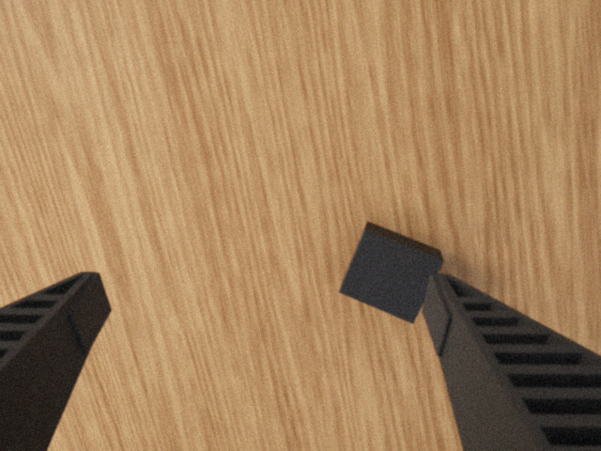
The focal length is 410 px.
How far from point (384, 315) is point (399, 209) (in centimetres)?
3.8

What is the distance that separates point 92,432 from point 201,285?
98 mm

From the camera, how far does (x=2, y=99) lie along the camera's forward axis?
0.528 ft

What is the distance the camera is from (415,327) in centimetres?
14.4

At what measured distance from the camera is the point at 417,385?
0.149 m

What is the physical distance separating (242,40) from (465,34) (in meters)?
0.069

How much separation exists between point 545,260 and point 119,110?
0.153 meters

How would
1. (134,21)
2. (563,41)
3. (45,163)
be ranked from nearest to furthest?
(563,41), (134,21), (45,163)

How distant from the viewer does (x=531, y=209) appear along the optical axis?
127 millimetres

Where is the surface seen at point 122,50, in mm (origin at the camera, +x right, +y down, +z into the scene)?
(-62, -61, 145)

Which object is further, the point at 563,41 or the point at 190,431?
the point at 190,431

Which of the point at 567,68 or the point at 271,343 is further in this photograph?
the point at 271,343

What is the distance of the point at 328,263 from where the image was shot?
0.480 feet

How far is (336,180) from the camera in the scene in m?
0.139

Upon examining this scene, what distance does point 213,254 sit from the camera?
15.6 centimetres

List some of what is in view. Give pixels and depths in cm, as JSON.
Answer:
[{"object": "block", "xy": [391, 272], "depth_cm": 12.9}]

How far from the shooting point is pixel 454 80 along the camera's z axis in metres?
0.124

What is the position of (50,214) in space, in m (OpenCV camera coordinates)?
(-0.102, -0.004, 0.169)
